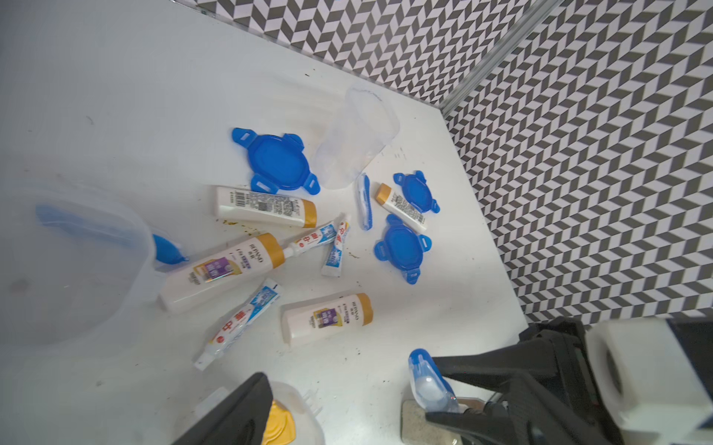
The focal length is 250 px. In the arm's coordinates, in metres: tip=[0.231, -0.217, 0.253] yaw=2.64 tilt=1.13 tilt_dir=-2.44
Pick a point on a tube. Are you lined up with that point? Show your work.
Tube: at (243, 316)
Going straight down, the gripper lands at: (239, 390)
Offset right in the picture ≈ -0.016 m
Offset up in the picture ≈ 0.065 m
Picture right, in the arm's axes = (cos(yaw), sin(yaw)) = (cos(2.64), sin(2.64)) = (-0.877, 0.481)
Picture up, in the arm's axes = (-sin(yaw), cos(yaw)) = (-0.481, -0.877)
Move = offset right × picture right + offset up × picture up = -0.016 × (-0.877, 0.481) + 0.065 × (-0.481, -0.877) = (-0.017, -0.065) m
Target = tip + move = (0.231, -0.217) + (-0.017, -0.065) = (0.214, -0.282) m
Distance to move = √((-0.017)² + (-0.065)²) = 0.067 m
Lined up (within 0.02 m)? 0.067 ≥ 0.02, so no
